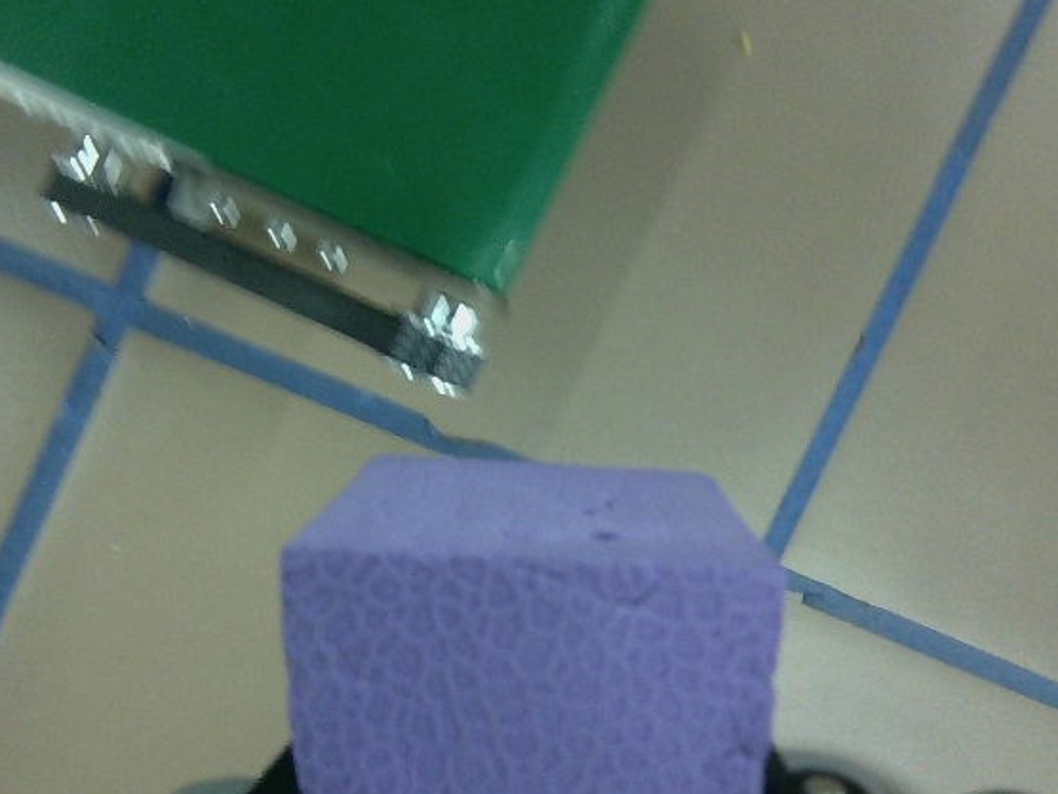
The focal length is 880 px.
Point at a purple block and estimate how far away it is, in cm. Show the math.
Position in the image: (535, 667)
Endpoints: (286, 652), (777, 652)
Apparent span = 777 - 286 = 491 px
Actual span ~ 5.8 cm
Distance = focal length * actual span / apparent span = 880 * 5.8 / 491 = 10.4 cm
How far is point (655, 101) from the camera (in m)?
0.291
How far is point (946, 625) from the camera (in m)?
0.328
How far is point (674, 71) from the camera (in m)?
0.291
